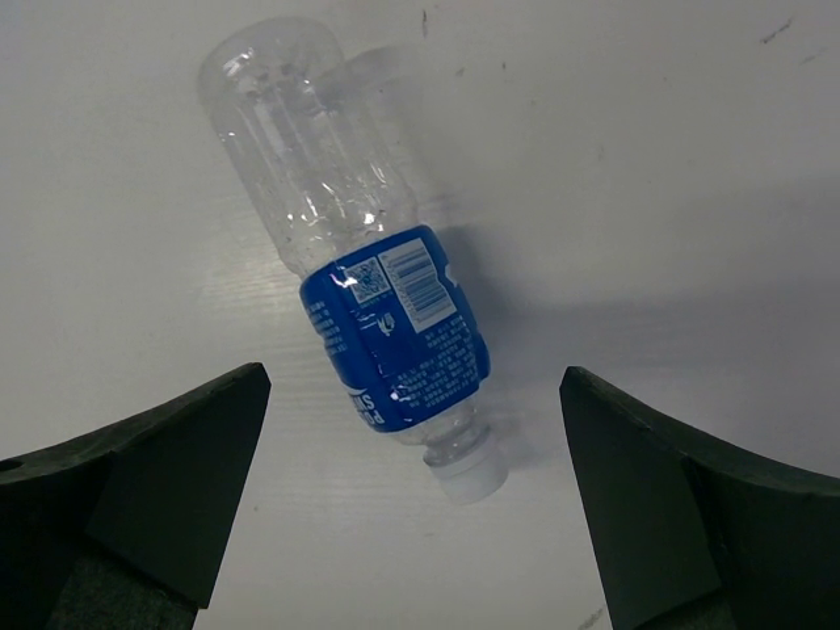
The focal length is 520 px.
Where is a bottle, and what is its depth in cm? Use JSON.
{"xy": [383, 298], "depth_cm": 19.2}
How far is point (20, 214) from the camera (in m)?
0.30
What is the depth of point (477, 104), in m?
0.23
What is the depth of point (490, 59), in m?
0.23
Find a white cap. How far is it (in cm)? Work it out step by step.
Pixel: (467, 479)
Endpoints: (444, 490), (502, 456)
Apparent span = sqrt((502 - 444)**2 + (490 - 456)**2) = 67 px
True span ~ 2.8 cm
Depth = focal length * true span / apparent span = 520 * 2.8 / 67 = 21.7 cm
